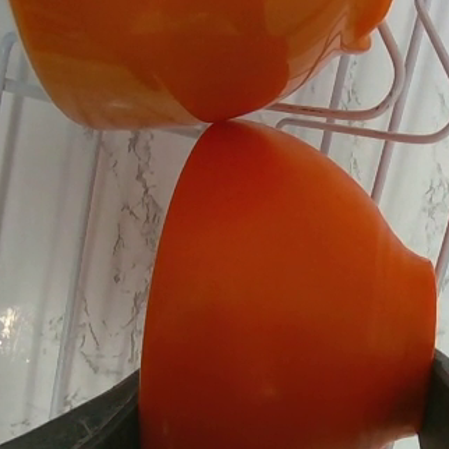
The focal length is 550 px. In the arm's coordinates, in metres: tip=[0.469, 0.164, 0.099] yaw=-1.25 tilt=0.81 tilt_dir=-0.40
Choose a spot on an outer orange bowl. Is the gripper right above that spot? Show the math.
Outer orange bowl: at (145, 35)
Going straight down, the gripper lands at: (298, 356)
Gap right in the image ≈ -0.045 m
Gap up in the image ≈ 0.075 m
Image right, in the arm's axes = (cos(yaw), sin(yaw)) = (cos(-1.25), sin(-1.25)) = (0.315, -0.949)
Image up, in the arm's axes = (-sin(yaw), cos(yaw)) = (0.949, 0.315)
Move = gap right * image right + gap up * image up = -0.045 * (0.315, -0.949) + 0.075 * (0.949, 0.315) = (0.057, 0.066) m
New position = tip + move = (0.469, 0.164) + (0.057, 0.066) = (0.526, 0.230) m
Distance to move = sqrt(0.057^2 + 0.066^2) = 0.087 m
Lined up (within 0.02 m)? 0.087 >= 0.02, so no
